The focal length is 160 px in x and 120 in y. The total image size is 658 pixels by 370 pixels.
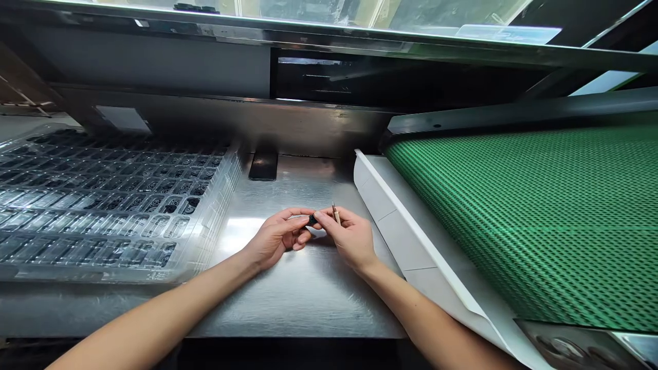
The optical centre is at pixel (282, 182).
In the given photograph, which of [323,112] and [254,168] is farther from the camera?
[254,168]

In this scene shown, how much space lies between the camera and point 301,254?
1.029 feet

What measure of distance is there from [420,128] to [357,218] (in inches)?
13.88

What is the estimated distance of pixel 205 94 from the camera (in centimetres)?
39.1

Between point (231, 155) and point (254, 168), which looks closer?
point (231, 155)

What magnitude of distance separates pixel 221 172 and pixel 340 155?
42.2cm

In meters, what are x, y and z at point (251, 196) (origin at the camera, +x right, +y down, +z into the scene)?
(-0.082, 0.048, 0.417)

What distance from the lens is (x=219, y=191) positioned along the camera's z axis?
34.1cm

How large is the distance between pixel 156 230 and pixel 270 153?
1.356ft

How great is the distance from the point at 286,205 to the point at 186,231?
224mm

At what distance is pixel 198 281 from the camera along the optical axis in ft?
0.744

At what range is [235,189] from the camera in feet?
1.419

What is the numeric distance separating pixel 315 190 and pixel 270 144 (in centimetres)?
27.9

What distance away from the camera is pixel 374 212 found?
384 millimetres

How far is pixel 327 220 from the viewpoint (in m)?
0.264

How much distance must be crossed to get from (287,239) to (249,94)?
0.462 m

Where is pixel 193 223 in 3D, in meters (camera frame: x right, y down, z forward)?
(-0.154, 0.095, 0.276)

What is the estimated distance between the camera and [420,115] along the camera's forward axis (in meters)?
0.387

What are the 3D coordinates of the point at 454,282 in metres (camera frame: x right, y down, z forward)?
(0.219, 0.169, 0.203)

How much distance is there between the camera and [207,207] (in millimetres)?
304
